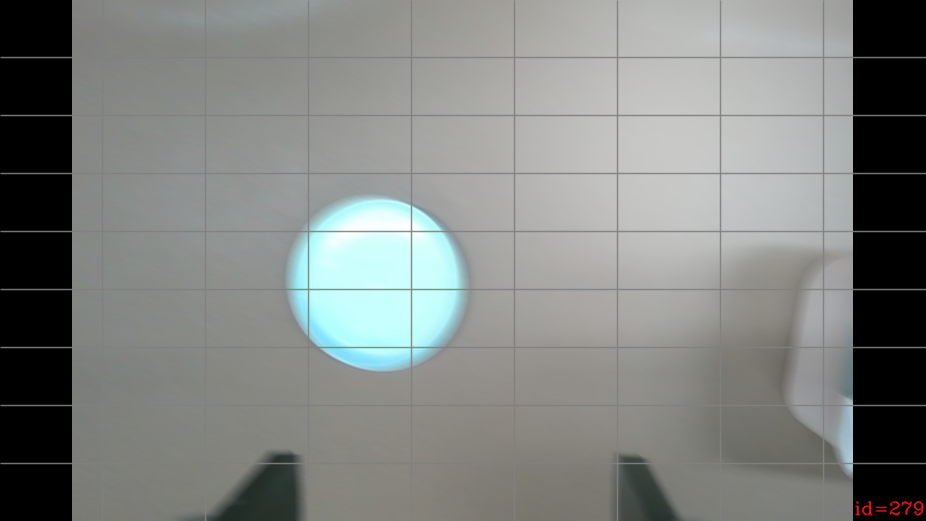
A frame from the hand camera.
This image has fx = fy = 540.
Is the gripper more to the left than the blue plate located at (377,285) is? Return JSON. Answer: {"result": false}
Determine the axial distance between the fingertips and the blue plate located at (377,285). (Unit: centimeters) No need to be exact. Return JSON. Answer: {"result_cm": 43}
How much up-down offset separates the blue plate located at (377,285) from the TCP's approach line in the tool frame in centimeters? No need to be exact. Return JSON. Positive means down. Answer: {"down_cm": -2}
